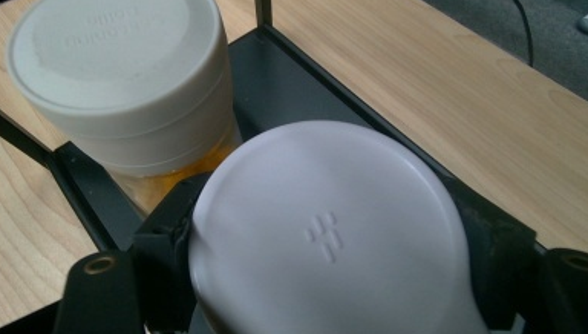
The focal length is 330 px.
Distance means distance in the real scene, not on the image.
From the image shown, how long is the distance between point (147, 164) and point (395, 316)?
3.11 inches

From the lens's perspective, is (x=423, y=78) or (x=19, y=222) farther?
(x=423, y=78)

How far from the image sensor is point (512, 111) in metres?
0.27

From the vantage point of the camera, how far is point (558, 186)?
0.24 metres

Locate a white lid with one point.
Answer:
(334, 239)

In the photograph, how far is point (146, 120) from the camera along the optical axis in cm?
8.1

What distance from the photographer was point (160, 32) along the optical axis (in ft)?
0.28

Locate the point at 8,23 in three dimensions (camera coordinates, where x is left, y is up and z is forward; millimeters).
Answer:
(267, 134, 300)

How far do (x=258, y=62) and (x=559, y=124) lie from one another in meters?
0.24

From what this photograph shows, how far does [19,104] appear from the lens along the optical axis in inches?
10.18

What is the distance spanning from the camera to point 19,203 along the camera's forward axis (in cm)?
22.0

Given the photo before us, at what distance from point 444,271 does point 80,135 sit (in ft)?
0.30

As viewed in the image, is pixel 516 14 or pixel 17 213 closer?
pixel 17 213

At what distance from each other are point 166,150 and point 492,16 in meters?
1.52

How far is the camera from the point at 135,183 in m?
0.10

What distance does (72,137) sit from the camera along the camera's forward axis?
8.7 cm

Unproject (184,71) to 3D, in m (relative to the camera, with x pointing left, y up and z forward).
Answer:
(0.027, 0.024, 0.081)

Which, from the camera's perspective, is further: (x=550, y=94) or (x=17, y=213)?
(x=550, y=94)
